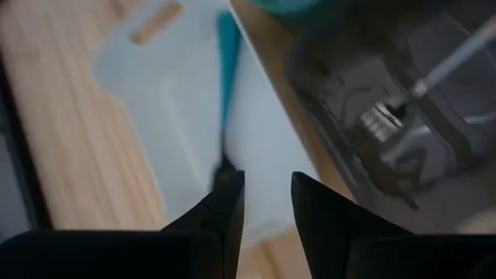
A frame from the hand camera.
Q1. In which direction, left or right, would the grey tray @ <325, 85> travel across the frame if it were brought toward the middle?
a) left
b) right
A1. a) left

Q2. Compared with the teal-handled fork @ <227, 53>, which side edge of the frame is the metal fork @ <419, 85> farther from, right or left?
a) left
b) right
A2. a) left

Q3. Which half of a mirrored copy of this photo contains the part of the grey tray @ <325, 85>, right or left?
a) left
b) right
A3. a) left

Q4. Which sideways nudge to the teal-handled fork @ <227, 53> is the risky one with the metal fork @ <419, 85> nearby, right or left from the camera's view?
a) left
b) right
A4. b) right

